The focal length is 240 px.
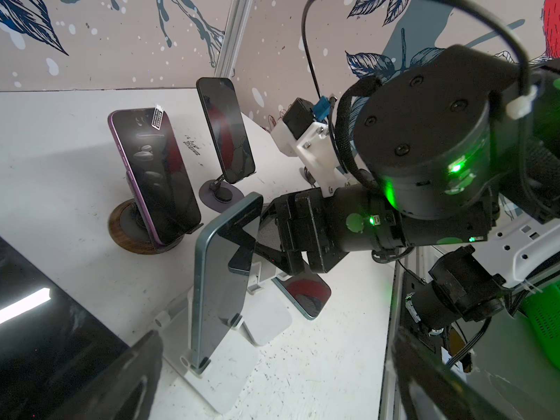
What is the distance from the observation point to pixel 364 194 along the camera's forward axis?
0.194 meters

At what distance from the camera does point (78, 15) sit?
426 mm

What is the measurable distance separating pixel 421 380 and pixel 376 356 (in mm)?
318

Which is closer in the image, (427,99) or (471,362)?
(427,99)

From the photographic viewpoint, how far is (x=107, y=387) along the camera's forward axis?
0.217ft

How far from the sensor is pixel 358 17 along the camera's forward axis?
0.562 m

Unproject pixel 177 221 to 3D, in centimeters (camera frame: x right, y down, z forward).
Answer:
(-12.9, 1.4, 29.5)

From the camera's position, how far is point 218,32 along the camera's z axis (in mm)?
697

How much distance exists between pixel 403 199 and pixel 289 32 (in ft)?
2.273

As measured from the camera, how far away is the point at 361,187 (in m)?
0.202

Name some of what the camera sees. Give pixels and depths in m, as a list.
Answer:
- white folding phone stand (217, 381): 0.235 m

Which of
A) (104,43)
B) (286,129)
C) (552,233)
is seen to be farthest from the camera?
(104,43)

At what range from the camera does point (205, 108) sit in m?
0.333

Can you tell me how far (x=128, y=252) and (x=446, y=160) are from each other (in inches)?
12.78

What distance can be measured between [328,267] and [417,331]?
309 millimetres

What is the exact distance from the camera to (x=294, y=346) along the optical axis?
30.2cm

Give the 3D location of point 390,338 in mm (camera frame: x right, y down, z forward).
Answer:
(173, 190, 379)

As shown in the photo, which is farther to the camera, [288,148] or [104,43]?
[104,43]
